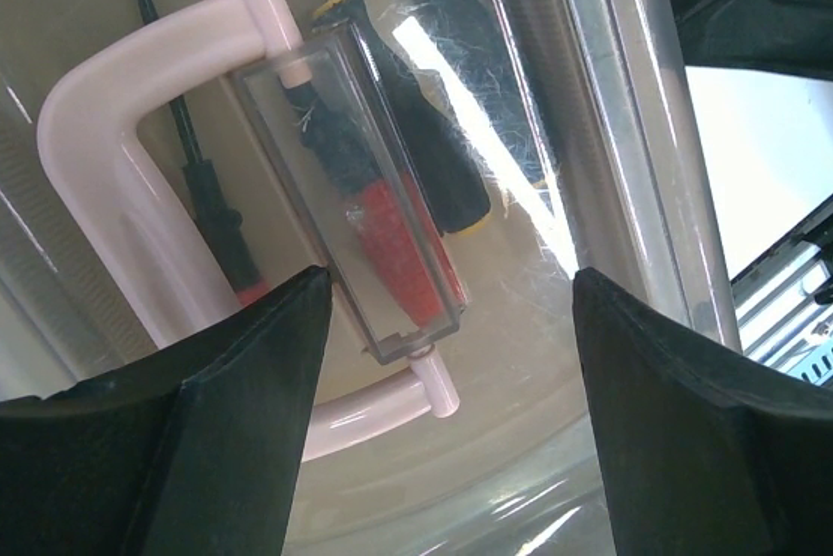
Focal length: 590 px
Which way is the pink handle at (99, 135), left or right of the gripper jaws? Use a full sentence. The lateral correction needed for the pink handle at (99, 135) is to the left.
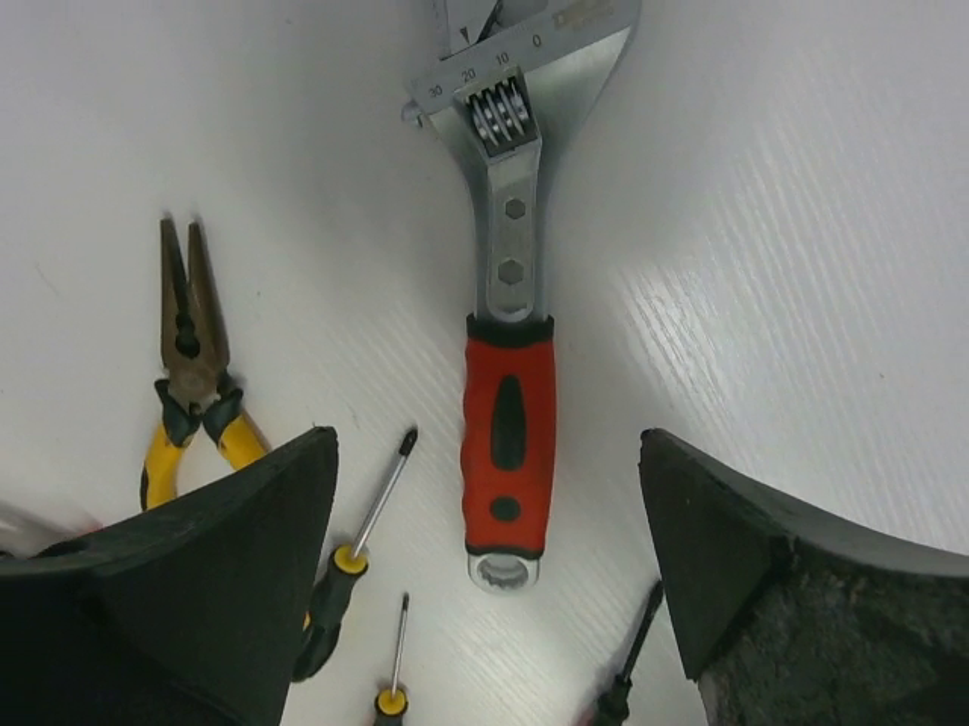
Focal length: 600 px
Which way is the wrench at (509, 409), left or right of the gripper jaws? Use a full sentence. The lateral correction needed for the wrench at (509, 409) is to the right.
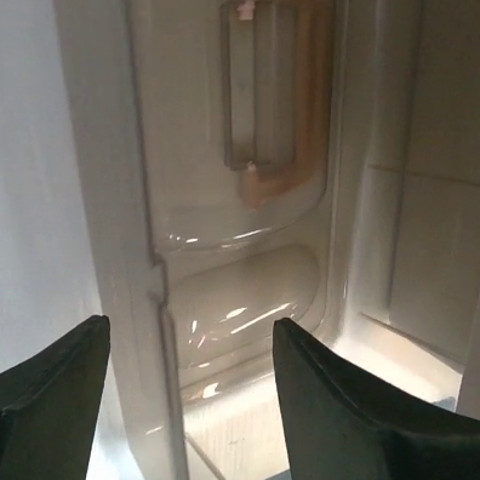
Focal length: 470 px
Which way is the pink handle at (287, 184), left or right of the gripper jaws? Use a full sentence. The lateral correction needed for the pink handle at (287, 184) is to the right.
